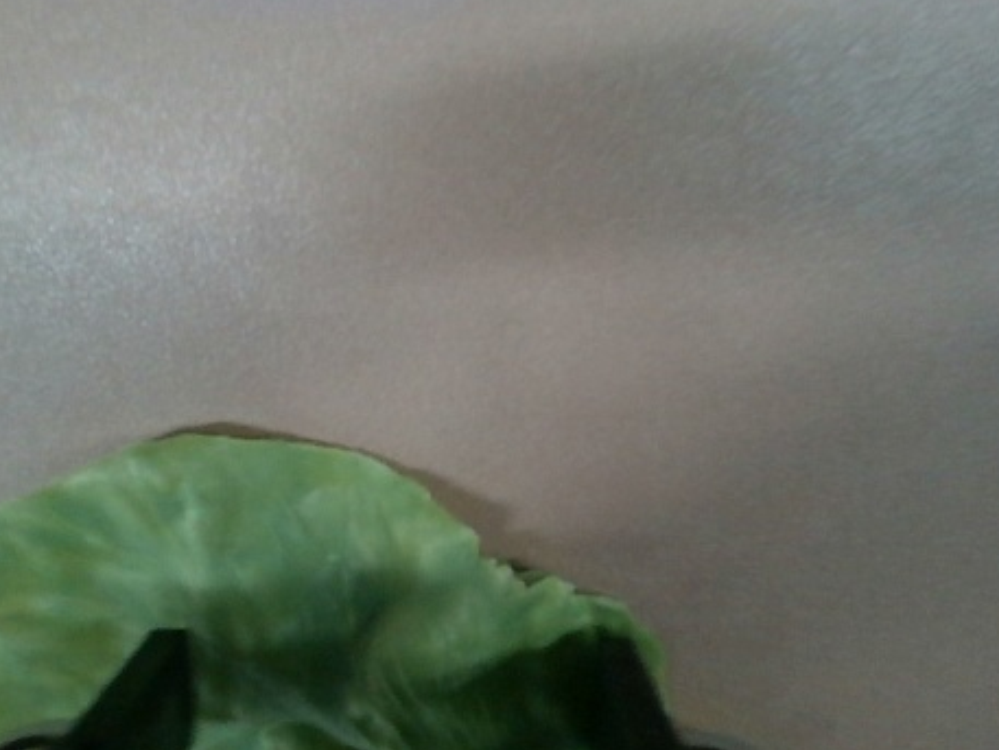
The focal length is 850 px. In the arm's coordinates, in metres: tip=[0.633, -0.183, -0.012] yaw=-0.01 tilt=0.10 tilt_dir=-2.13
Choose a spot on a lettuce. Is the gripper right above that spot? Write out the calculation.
Lettuce: at (283, 602)
Where the gripper would land: (390, 690)
Offset right in the picture ≈ -0.013 m
Offset up in the picture ≈ 0.030 m
Picture right, in the arm's axes = (cos(yaw), sin(yaw)) = (cos(-0.01), sin(-0.01)) = (1.000, -0.010)
Picture up, in the arm's axes = (-sin(yaw), cos(yaw)) = (0.010, 1.000)
Move = offset right × picture right + offset up × picture up = -0.013 × (1.000, -0.010) + 0.030 × (0.010, 1.000) = (-0.013, 0.030) m
Goal = tip + move = (0.633, -0.183) + (-0.013, 0.030) = (0.620, -0.153) m
Distance to move = √((-0.013)² + 0.030²) = 0.033 m
Lined up (within 0.02 m)? 0.033 ≥ 0.02, so no
